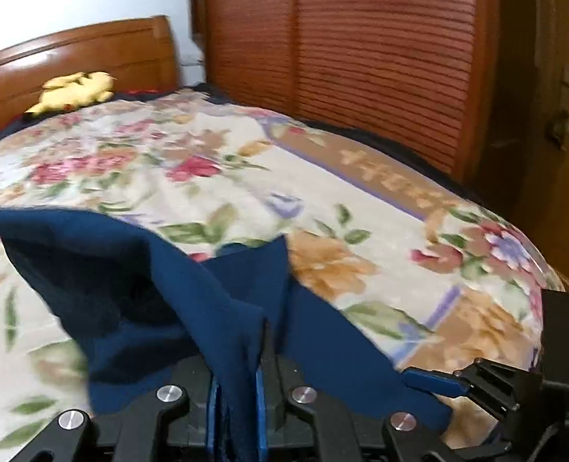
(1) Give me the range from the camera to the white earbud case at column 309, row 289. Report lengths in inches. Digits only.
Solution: No white earbud case in view
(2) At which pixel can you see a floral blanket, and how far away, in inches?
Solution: column 377, row 196, 24 in
